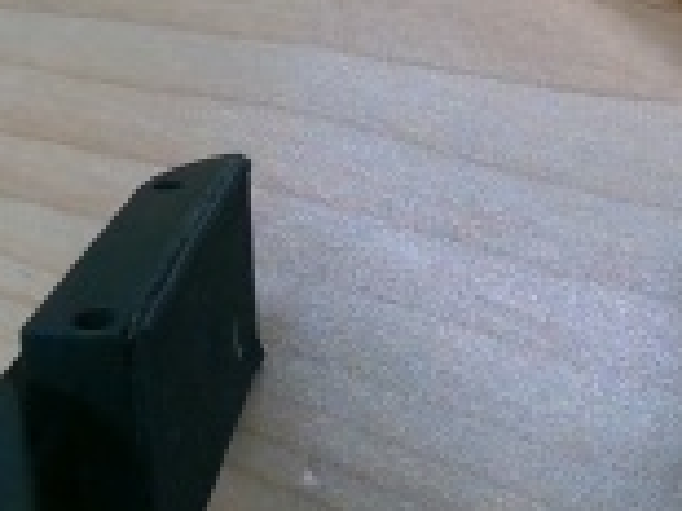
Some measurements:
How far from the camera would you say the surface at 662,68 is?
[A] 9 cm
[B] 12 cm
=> B
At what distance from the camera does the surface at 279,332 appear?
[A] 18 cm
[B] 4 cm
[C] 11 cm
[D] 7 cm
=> C
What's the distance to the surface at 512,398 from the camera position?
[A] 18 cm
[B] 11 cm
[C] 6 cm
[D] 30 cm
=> B
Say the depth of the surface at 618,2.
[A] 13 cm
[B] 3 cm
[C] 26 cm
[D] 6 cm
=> A
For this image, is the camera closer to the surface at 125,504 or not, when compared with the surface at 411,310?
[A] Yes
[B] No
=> A
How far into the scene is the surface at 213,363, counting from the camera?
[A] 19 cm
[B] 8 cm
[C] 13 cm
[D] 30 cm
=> B
